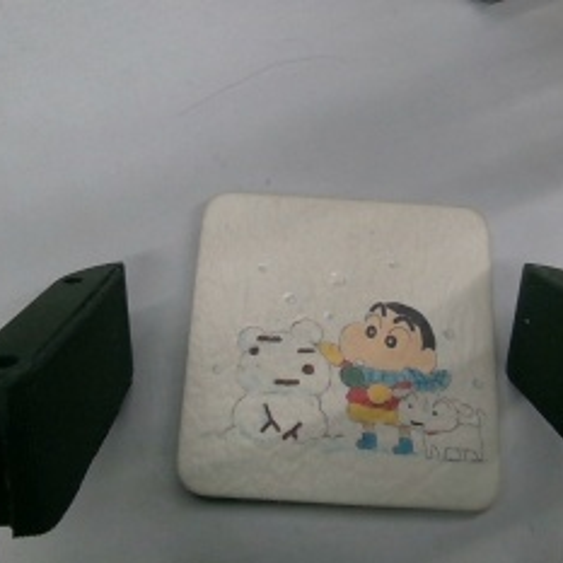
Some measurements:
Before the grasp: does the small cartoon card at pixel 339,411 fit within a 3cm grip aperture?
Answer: Nope
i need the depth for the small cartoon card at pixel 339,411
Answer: 10.0cm
